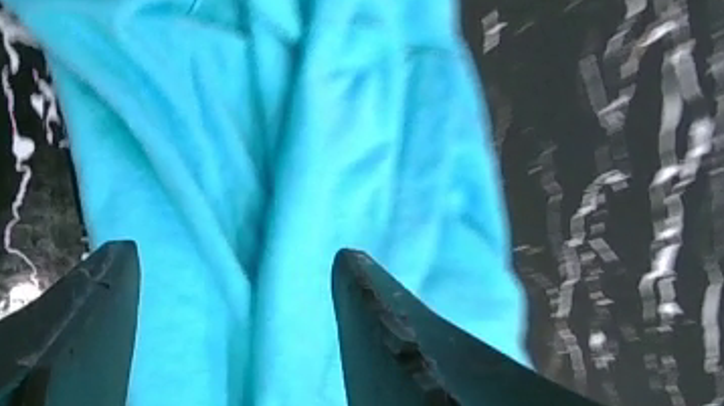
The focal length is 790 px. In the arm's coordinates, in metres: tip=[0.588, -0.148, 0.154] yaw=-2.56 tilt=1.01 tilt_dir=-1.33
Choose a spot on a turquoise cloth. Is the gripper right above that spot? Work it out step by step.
Turquoise cloth: at (263, 63)
Spot straight below the gripper: (54, 242)
Error right in the picture ≈ 0.071 m
Error up in the picture ≈ 0.066 m
Picture right, in the arm's axes = (cos(yaw), sin(yaw)) = (cos(-2.56), sin(-2.56)) = (-0.836, -0.549)
Picture up, in the arm's axes = (-sin(yaw), cos(yaw)) = (0.549, -0.836)
Move = error right * picture right + error up * picture up = 0.071 * (-0.836, -0.549) + 0.066 * (0.549, -0.836) = (-0.023, -0.094) m
Goal = tip + move = (0.588, -0.148) + (-0.023, -0.094) = (0.565, -0.242) m
Length of the move = sqrt((-0.023)^2 + (-0.094)^2) = 0.097 m
Lined up (within 0.02 m)? 0.097 >= 0.02, so no
